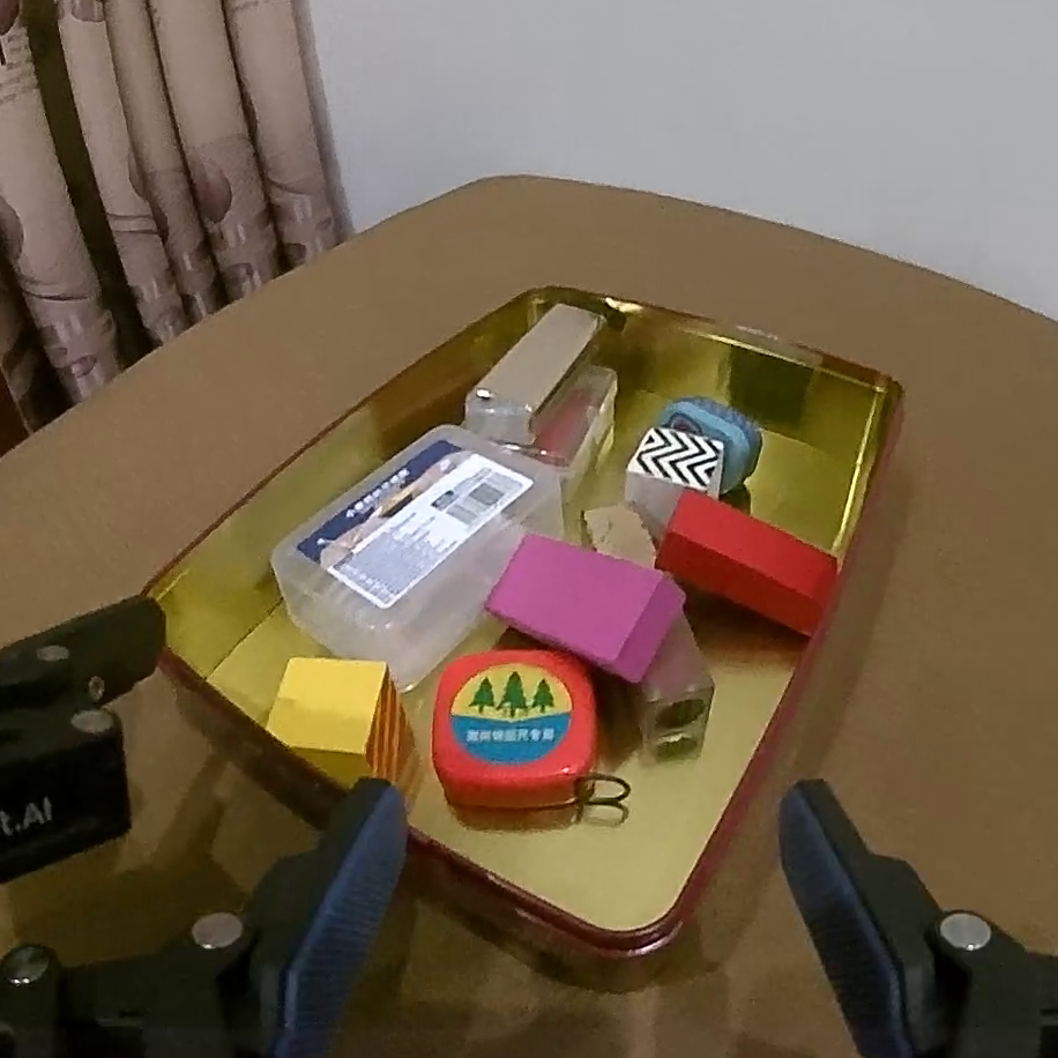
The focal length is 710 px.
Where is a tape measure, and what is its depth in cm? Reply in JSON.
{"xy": [516, 730], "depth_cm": 21.4}
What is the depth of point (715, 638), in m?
0.260
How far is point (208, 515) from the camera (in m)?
0.324
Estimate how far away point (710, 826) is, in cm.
21.3
